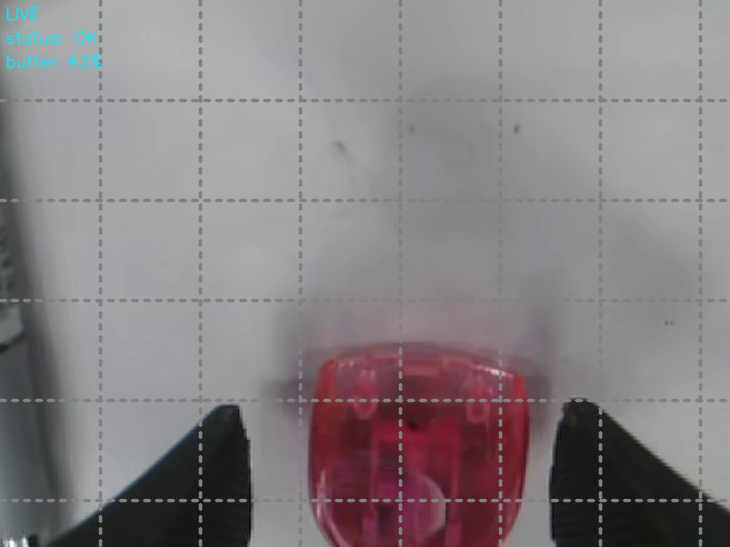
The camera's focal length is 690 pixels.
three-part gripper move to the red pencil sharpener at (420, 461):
right by 0.4 centimetres, down by 0.2 centimetres and back by 0.7 centimetres
